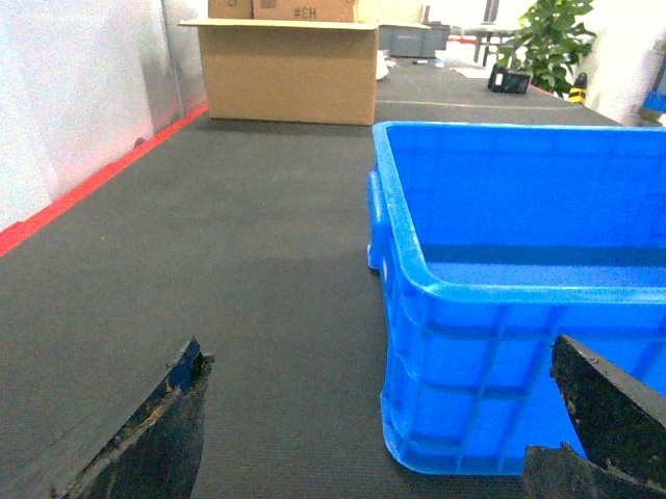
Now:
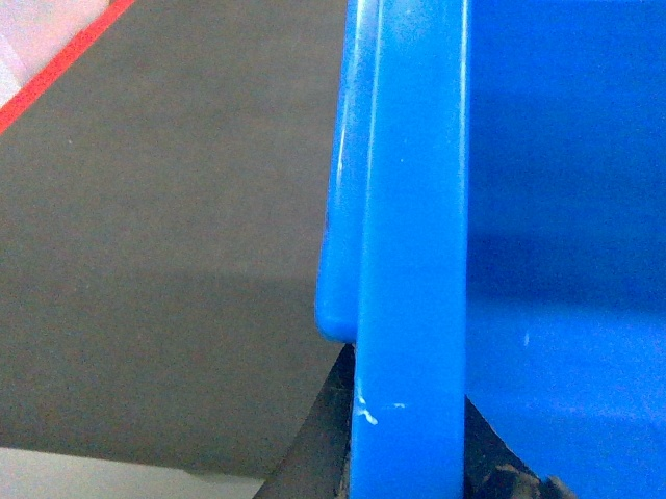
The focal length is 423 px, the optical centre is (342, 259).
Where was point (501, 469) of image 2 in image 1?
on the gripper
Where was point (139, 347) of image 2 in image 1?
[267, 384]
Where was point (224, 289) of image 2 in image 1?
[335, 337]
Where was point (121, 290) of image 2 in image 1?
[238, 342]
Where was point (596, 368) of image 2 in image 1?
out of view
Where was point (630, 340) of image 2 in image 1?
out of view
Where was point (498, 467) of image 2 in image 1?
on the gripper
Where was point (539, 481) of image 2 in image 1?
on the gripper
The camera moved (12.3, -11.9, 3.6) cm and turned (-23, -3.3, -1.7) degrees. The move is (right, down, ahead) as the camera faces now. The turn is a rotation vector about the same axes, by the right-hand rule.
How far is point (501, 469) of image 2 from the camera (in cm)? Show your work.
Match in image 1: it moves with the camera, so can't triangulate
Depth ≈ 6.1 cm
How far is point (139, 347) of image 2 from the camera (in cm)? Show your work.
Match in image 1: (267, 384)
Lens distortion: small
Without the rotation = (267, 384) rotated by (23, 3.3, 1.7) degrees = (293, 208)
Parallax in x = 293 - 139 = 154 px
Pixels from centre = 293 - 342 = -49 px
Depth = (focal length × move right - pixels from centre × move ahead) / parallax = (423 × 12.3 - (-49) × 3.6) / 154 = (5202.9 - (-176.4)) / 154 = 5379.3 / 154 = 34.9 cm
